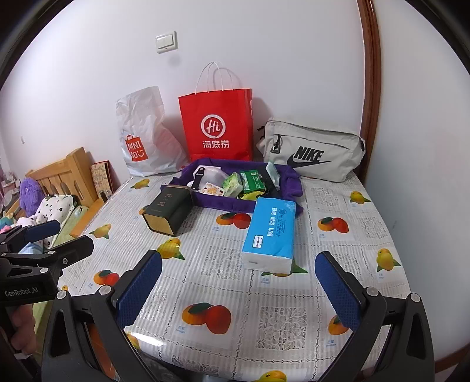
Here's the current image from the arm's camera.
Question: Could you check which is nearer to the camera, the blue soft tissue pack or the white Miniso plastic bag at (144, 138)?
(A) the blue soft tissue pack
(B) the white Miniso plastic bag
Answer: (A) the blue soft tissue pack

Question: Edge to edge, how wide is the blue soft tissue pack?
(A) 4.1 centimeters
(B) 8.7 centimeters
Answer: (B) 8.7 centimeters

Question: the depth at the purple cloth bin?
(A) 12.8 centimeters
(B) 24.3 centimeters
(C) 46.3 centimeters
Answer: (C) 46.3 centimeters

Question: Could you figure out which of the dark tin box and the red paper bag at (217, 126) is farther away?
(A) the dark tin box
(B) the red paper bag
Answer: (B) the red paper bag

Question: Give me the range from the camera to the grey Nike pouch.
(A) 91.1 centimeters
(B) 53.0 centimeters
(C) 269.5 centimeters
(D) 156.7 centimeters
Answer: (B) 53.0 centimeters

